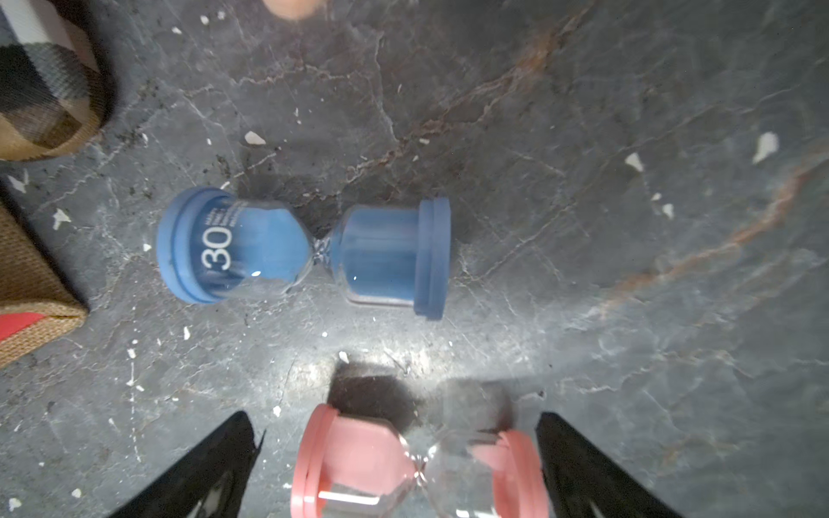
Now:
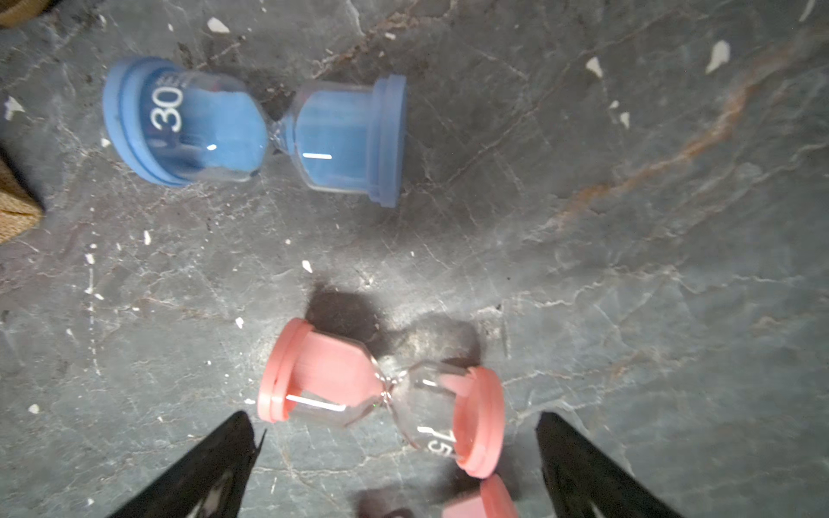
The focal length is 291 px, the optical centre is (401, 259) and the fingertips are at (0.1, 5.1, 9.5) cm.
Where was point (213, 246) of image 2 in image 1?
[250, 340]
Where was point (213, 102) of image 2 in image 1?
[259, 231]
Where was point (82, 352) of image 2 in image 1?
[123, 440]
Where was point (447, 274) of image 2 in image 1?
[487, 362]
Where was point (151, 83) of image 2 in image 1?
[201, 219]
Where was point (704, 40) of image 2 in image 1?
[749, 132]
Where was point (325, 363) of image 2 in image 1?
[355, 451]
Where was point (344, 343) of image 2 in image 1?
[372, 426]
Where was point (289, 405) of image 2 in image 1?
[321, 503]
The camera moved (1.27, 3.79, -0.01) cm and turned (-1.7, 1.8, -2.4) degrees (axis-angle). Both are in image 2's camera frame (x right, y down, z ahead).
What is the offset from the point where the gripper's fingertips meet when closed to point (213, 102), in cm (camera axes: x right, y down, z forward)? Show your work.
In image 1: (259, 231)
Lens distortion: small
With the camera's turn undone = (259, 231) rotated by (1.7, -1.8, 2.4) degrees = (248, 215)
Parallax in y = 215 − 102 = 113 px
Pixels from centre = 215 − 259 = -44 px
Depth = (focal length × move down − pixels from centre × move ahead) ÷ parallax = (291 × 3.79 − (-44) × (-0.01)) ÷ 113 = (1102.89 − 0.44) ÷ 113 = 1102.45 ÷ 113 = 9.8 cm
Right of the camera ≈ -6.3 cm
Down from the camera ≈ -4.9 cm
From the fingertips = (right, down, depth) − fingertips = (-6.3, -4.9, 9.8) − (0.1, 5.1, 9.5) = (-6.4, -10.0, 0.3) cm
Is that point where the fingertips would close? no
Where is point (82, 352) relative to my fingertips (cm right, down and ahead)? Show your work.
In image 1: (123, 440)
Lens distortion: small, but non-square pixels can throw off triangulation
Depth by eye ≈ 17.2 cm
Right of the camera ≈ -19.0 cm
Down from the camera ≈ 5.2 cm
From the fingertips = (right, down, depth) − fingertips = (-19.0, 5.2, 17.2) − (0.1, 5.1, 9.5) = (-19.1, 0.1, 7.7) cm
Is that point where the fingertips would close? no
